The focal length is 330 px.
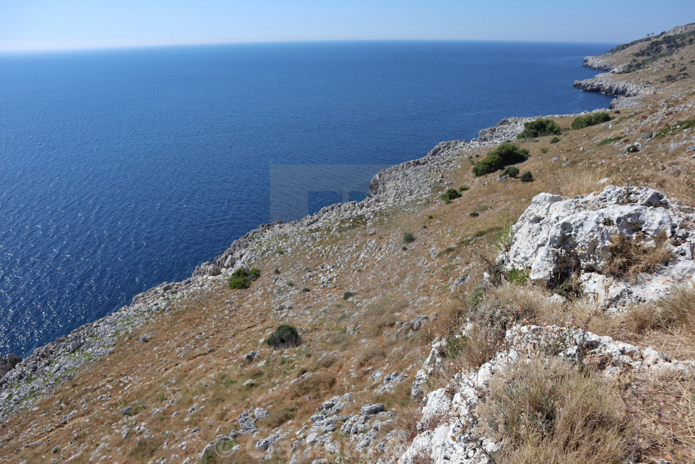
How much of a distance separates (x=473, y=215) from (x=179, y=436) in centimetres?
2359

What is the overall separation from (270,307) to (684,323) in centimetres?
2248

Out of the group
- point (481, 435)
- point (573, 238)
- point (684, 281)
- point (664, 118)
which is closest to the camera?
point (481, 435)

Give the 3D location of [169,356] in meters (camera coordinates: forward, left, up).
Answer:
(21.42, 11.47, -8.01)

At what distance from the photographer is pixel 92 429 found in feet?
53.5

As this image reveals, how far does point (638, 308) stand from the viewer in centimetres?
568

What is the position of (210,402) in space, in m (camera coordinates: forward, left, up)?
(14.52, 5.98, -7.44)

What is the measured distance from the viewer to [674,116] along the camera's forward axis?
28562 mm

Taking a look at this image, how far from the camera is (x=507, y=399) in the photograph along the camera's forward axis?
4.57 m

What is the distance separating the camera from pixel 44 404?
20.5 m

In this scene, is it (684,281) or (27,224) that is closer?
(684,281)

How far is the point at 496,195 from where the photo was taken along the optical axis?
29766mm

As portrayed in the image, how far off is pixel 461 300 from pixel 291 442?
6429 millimetres

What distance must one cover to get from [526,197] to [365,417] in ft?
71.4

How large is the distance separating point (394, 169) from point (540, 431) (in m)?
54.5

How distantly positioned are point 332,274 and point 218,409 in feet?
46.1

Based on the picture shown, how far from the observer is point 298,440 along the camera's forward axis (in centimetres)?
954

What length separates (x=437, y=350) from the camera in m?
8.41

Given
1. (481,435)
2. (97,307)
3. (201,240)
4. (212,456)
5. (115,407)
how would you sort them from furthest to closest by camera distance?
1. (201,240)
2. (97,307)
3. (115,407)
4. (212,456)
5. (481,435)

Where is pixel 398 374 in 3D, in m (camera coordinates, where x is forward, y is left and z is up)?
(10.41, -1.59, -4.46)

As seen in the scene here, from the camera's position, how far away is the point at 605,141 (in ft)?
106

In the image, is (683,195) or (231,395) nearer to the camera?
(683,195)

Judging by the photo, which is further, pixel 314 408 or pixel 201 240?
pixel 201 240
